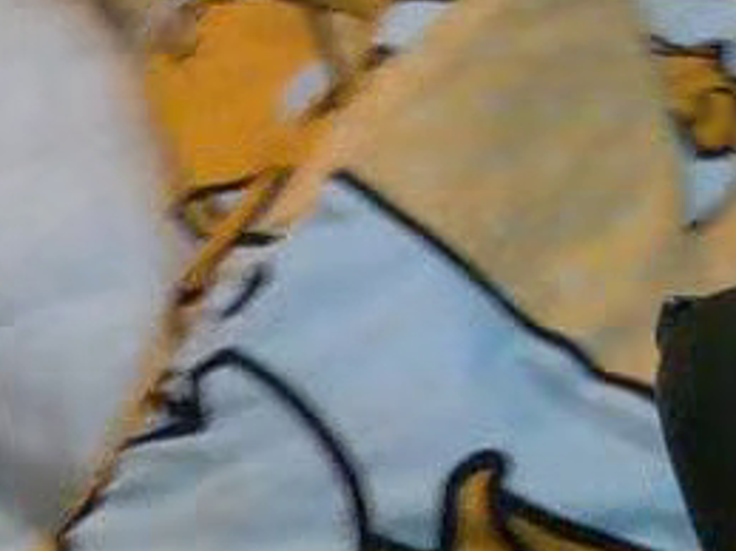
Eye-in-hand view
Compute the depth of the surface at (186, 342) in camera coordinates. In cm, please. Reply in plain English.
Roughly 37.0 cm from the viewpoint.
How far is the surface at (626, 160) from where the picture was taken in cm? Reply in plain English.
It's 41.6 cm away.
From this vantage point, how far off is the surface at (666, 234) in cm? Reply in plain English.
Around 40.0 cm.
